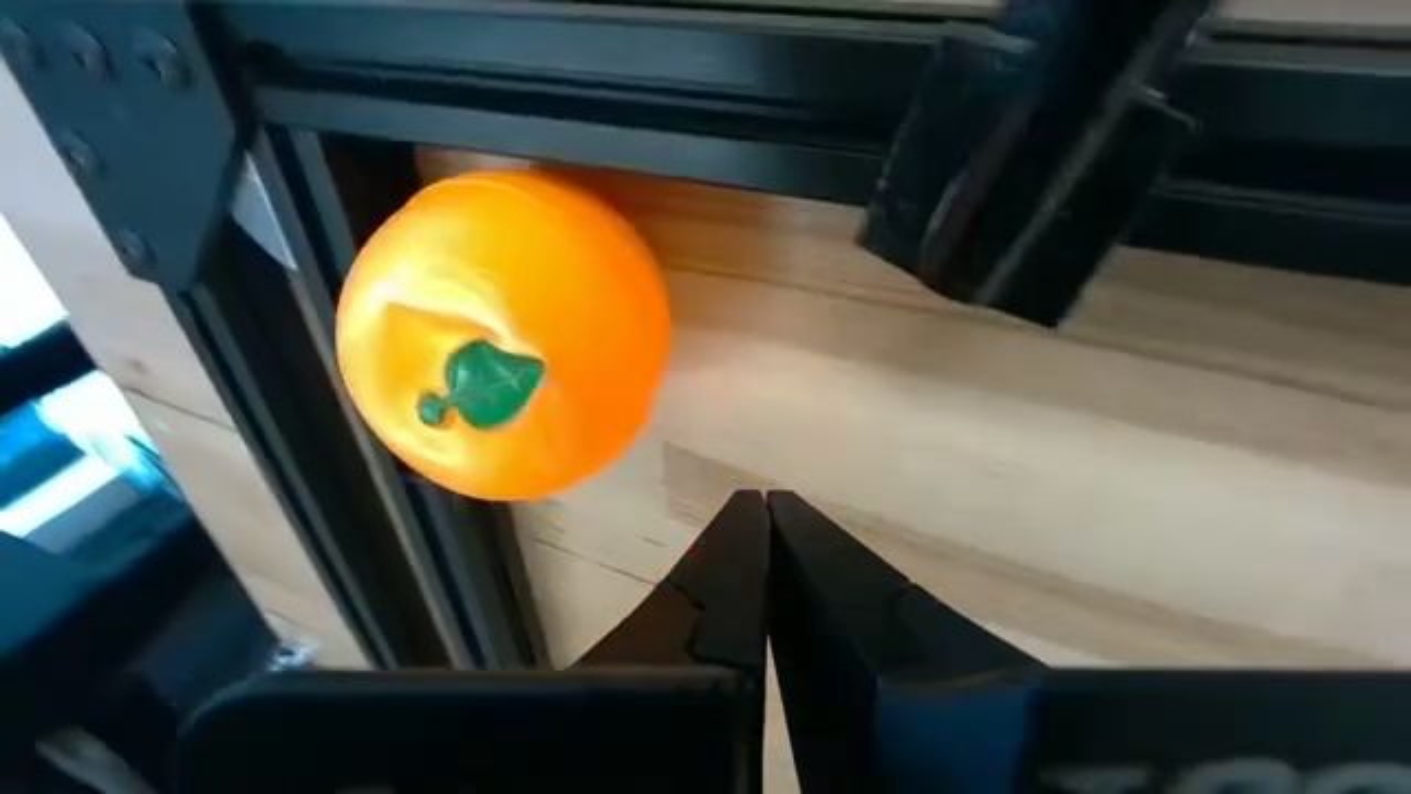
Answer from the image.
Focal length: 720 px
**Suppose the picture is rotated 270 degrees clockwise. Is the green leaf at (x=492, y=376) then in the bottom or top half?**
bottom

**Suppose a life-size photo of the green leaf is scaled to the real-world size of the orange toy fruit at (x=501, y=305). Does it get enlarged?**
yes

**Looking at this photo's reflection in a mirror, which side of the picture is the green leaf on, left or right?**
right

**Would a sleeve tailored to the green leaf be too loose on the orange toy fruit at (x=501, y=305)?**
no

